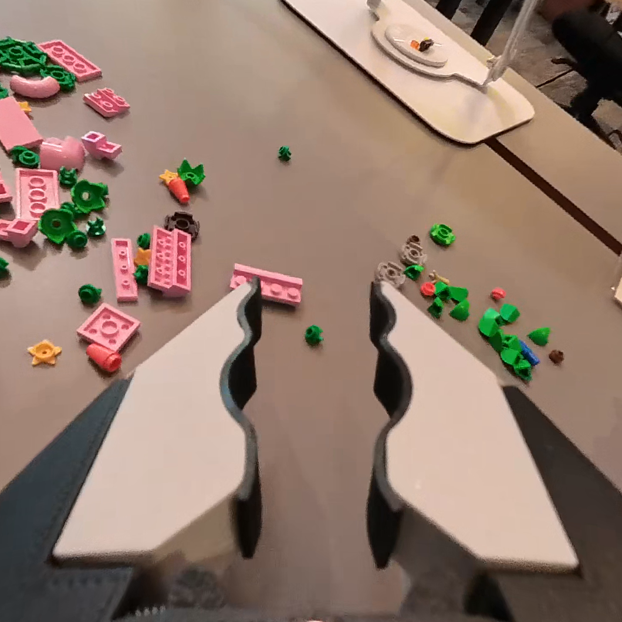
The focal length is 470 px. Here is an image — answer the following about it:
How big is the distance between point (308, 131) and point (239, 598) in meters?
0.266

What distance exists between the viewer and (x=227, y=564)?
0.146 metres

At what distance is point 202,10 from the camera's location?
0.358 meters

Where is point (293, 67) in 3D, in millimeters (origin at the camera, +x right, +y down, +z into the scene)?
(-13, -177, 355)

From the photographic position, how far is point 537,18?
3.394 meters

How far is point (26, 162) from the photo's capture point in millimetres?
212

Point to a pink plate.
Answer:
(267, 284)

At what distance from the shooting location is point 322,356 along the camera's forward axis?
0.209 m

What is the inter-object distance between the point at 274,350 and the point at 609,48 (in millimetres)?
2046

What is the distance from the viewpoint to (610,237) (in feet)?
1.197

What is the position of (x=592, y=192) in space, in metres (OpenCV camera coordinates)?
(0.240, -0.099, 0.403)

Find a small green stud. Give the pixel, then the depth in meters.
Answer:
[313, 335], 0.208 meters

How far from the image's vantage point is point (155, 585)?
0.063m

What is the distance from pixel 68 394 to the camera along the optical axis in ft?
0.540

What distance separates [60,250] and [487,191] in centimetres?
27.9
